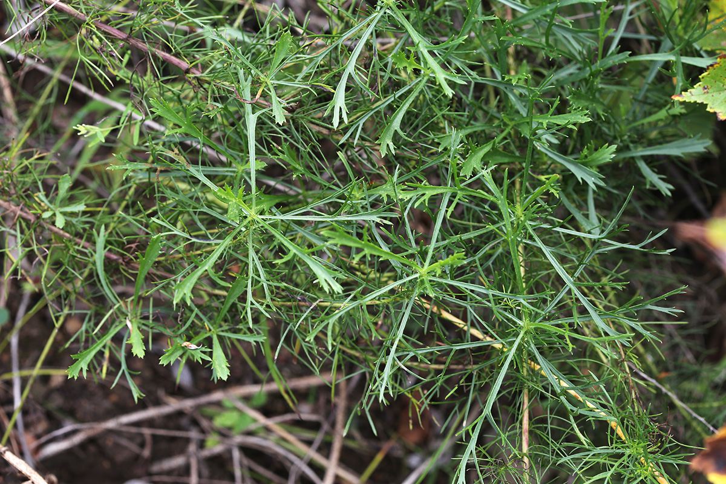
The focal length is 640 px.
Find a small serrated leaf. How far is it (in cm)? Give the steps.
Location: (219, 360)
Opposite edges: (213, 333), (224, 379)
Span in pixels = √((224 − 213)² + (379 − 333)²) = 47 px
True span ≈ 2.7 cm
Depth = focal length × true span ÷ span in pixels = 640 × 2.7 ÷ 47 = 36.8 cm
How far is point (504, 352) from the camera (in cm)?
38.2
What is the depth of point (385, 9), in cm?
35.9
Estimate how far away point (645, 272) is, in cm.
52.1
